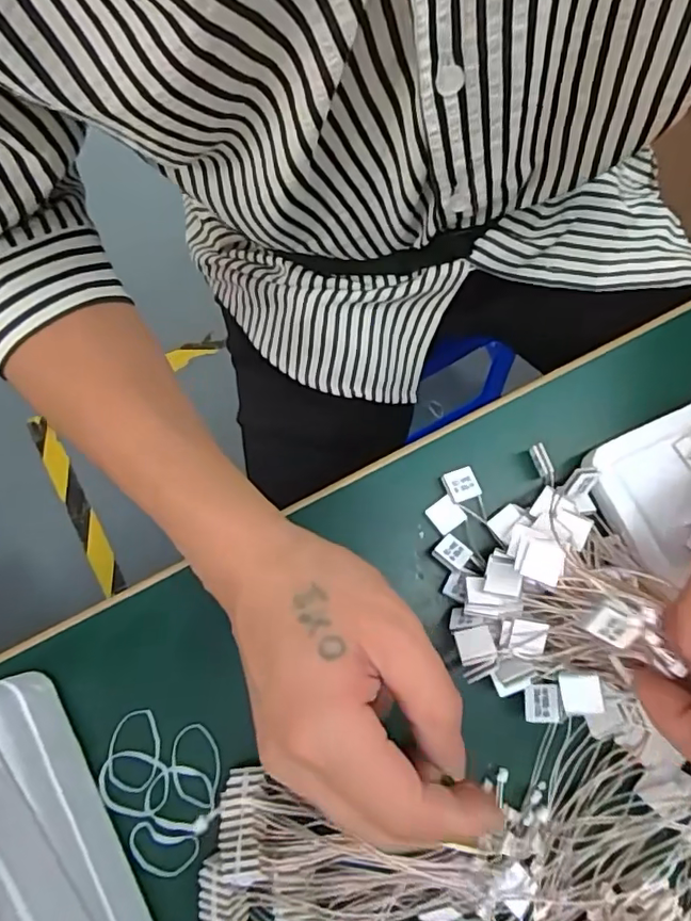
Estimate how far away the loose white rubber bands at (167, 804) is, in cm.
27.3
